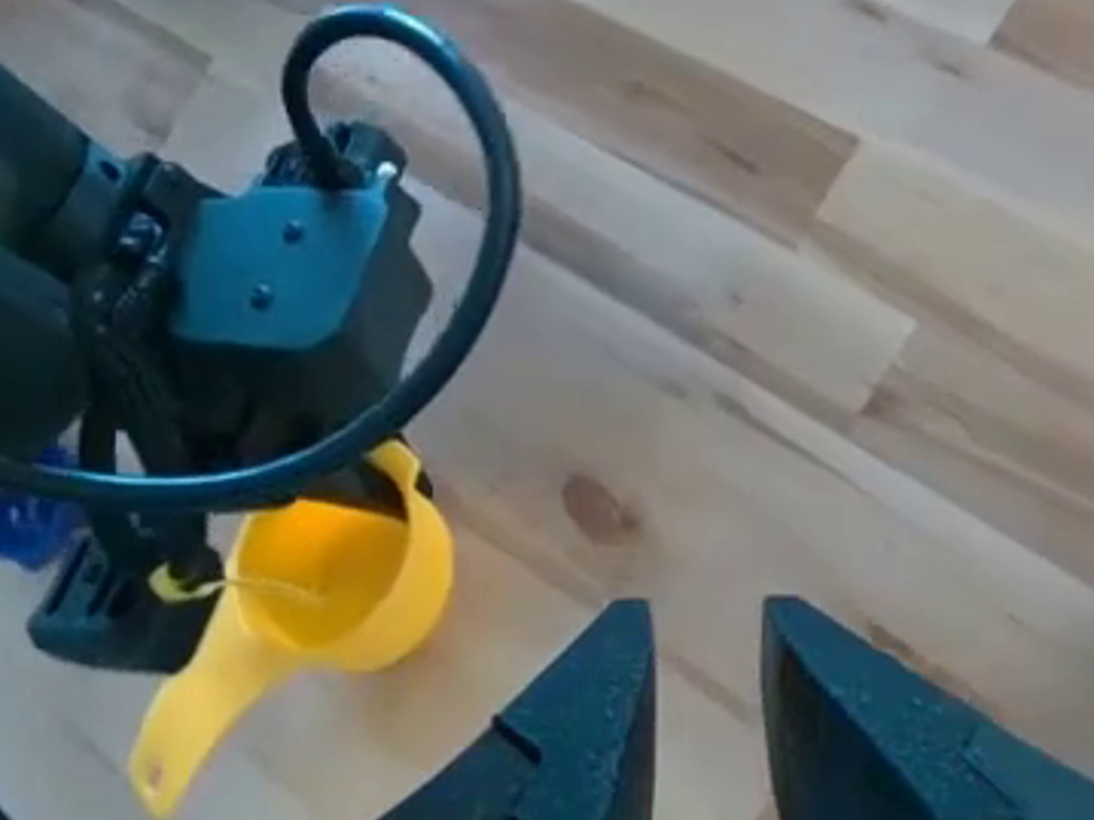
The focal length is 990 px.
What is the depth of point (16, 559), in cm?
40.6
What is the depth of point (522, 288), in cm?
36.6
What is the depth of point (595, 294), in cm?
35.6
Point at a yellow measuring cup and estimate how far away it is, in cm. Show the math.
Location: (336, 571)
Opposite edges: (150, 705), (436, 512)
Apparent size = sqrt((436 - 150)^2 + (705 - 512)^2) = 345 px
Real size ≈ 11.2 cm
Distance = focal length * real size / apparent size = 990 * 11.2 / 345 = 32.1 cm
